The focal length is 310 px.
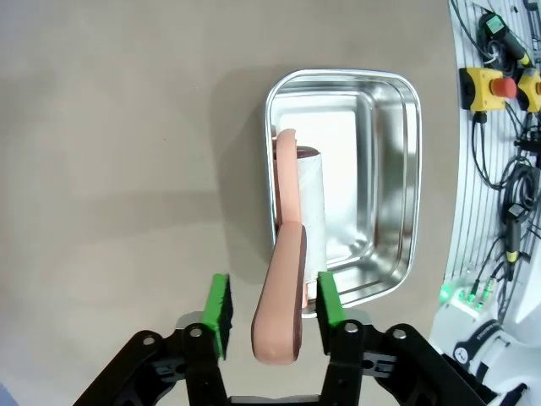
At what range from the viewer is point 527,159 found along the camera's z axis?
56.4cm

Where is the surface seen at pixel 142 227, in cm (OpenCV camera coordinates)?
(-10.3, 1.6, 23.5)

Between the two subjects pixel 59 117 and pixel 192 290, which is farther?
pixel 192 290

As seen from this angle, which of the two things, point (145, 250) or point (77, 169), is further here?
point (145, 250)

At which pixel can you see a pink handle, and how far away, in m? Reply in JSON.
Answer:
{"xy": [281, 313], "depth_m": 0.116}

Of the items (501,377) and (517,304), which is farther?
(517,304)

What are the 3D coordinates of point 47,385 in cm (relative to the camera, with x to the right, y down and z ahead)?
(-25.7, 20.5, 24.4)

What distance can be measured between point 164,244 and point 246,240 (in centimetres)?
7.0

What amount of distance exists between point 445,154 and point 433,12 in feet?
0.532

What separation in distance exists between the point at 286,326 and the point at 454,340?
0.615 meters

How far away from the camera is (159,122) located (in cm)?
21.7

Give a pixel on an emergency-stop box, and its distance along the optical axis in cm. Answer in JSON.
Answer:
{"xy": [490, 85], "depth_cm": 40.9}

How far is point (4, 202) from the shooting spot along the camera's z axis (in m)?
0.191

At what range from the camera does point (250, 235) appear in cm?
26.4

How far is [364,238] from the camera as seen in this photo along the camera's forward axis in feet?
0.968

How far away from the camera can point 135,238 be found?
0.772 feet

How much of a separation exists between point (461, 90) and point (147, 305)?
59.4 centimetres

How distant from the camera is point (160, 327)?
0.865 feet

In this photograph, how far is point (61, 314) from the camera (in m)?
0.231
